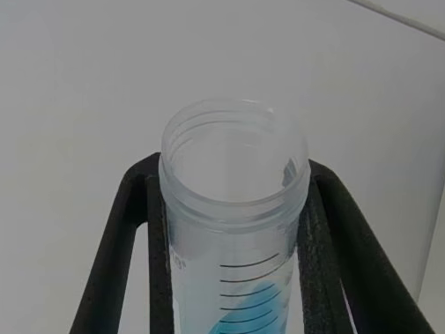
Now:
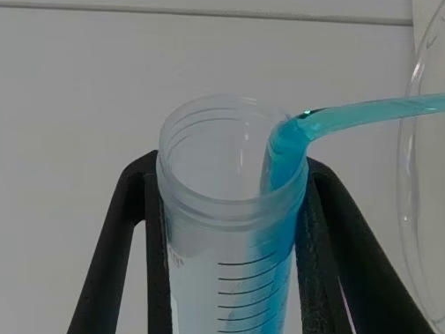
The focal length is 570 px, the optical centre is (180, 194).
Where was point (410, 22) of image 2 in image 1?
out of view
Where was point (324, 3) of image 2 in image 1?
[401, 1]
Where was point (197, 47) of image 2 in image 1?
[272, 4]
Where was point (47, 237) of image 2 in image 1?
[71, 155]
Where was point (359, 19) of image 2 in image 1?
[427, 28]
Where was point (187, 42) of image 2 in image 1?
out of view
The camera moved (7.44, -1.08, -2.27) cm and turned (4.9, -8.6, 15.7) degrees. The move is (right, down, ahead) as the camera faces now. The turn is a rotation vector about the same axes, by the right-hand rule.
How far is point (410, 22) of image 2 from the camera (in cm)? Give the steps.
Match in image 1: out of view, so can't triangulate
Depth ~ 42.2 cm
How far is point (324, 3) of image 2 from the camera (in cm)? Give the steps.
Match in image 1: (401, 1)
Lens distortion: small
With the camera's turn undone = (401, 1) rotated by (-4.9, 8.6, -15.7) degrees = (439, -23)
Disparity in x = 439 - 324 = 115 px
Pixels from centre = 439 - 180 = 259 px
Depth = (focal length * move right - pixels from centre * move ahead) / disparity = (570 * 7.44 - 259 * (-2.27)) / 115 = (4240.8 - (-587.93)) / 115 = 4828.73 / 115 = 42.0 cm
